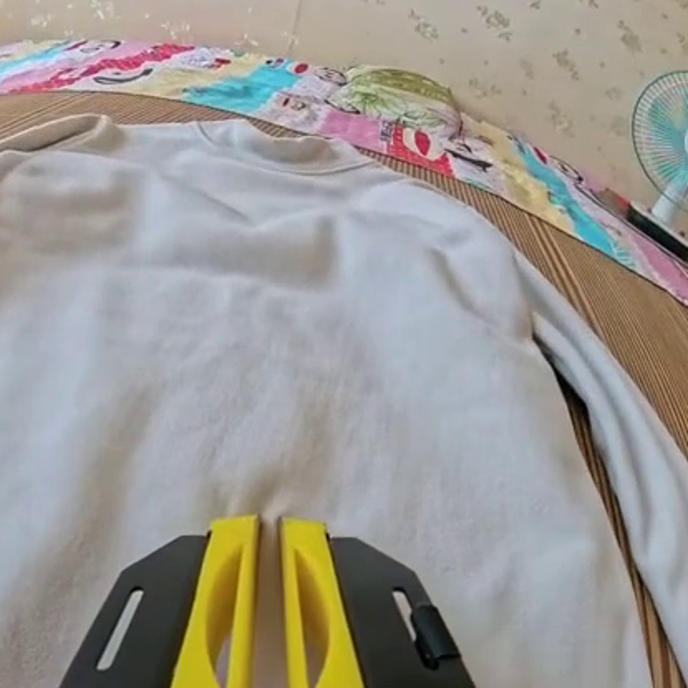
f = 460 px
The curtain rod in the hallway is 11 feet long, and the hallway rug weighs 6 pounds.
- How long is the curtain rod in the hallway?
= 11 feet
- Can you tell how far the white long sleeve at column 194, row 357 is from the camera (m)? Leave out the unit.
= 0.219
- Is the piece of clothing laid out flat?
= Yes, it is
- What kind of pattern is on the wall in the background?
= Small floral or leafy sprigs
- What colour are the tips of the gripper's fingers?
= Yellow
